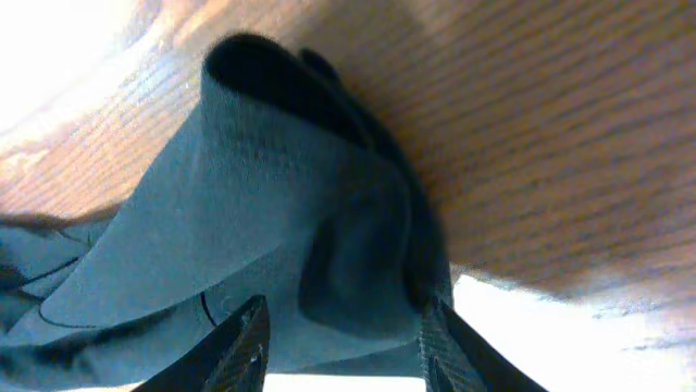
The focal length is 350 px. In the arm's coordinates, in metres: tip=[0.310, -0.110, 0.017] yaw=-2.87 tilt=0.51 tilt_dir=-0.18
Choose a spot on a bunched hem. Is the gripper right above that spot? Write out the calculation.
Bunched hem: at (284, 185)
Spot straight below the gripper: (369, 295)
Error right in the image ~ -0.009 m
Error up in the image ~ 0.039 m
Image right, in the arm's axes = (cos(yaw), sin(yaw)) = (cos(-2.87), sin(-2.87)) = (-0.963, -0.268)
Image up, in the arm's axes = (-sin(yaw), cos(yaw)) = (0.268, -0.963)
Move = error right * image right + error up * image up = -0.009 * (-0.963, -0.268) + 0.039 * (0.268, -0.963) = (0.019, -0.035) m
Target = tip + move = (0.310, -0.110) + (0.019, -0.035) = (0.329, -0.145) m
Distance to move = sqrt(0.019**2 + (-0.035)**2) = 0.040 m
Lined up (within 0.02 m)? 0.040 >= 0.02, so no
